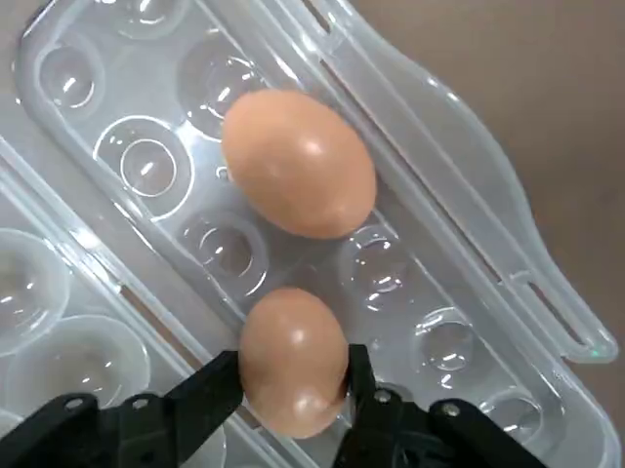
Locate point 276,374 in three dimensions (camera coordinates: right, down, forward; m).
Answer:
(-0.012, 0.045, 0.126)

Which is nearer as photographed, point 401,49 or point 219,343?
point 401,49

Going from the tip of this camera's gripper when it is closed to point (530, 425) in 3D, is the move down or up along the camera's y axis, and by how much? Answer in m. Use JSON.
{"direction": "down", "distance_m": 0.034}

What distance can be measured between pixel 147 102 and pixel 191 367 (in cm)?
11.3

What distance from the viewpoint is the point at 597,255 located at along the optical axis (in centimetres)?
15.7

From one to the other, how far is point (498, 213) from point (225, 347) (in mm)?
123

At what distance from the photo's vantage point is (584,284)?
0.159 meters

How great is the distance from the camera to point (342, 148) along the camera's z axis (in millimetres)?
121

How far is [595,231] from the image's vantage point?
0.509 feet

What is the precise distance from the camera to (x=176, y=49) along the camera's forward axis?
0.149 metres

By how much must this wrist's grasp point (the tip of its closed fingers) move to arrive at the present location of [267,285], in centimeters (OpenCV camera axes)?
(-1.2, -3.1, 0.9)

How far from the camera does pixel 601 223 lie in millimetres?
154

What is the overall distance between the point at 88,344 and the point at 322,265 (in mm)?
105

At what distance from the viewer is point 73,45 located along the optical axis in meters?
0.150

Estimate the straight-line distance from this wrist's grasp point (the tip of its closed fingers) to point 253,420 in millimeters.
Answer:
36

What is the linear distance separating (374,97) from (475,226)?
0.058 metres

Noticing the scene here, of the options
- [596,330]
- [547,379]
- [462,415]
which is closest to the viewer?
[462,415]

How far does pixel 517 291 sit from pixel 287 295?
0.087 metres

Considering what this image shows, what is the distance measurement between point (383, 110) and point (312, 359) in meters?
0.088

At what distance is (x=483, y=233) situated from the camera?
0.445ft

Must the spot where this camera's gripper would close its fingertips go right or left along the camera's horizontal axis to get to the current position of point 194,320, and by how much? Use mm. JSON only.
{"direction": "left", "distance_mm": 44}

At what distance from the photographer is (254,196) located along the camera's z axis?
132 mm

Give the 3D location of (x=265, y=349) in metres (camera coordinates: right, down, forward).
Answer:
(-0.017, 0.038, 0.129)

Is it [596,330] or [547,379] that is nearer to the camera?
[596,330]

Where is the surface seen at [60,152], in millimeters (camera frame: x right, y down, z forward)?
(-104, -36, 154)

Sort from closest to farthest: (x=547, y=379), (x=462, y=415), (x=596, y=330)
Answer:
(x=462, y=415)
(x=596, y=330)
(x=547, y=379)

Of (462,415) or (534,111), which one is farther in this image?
(534,111)
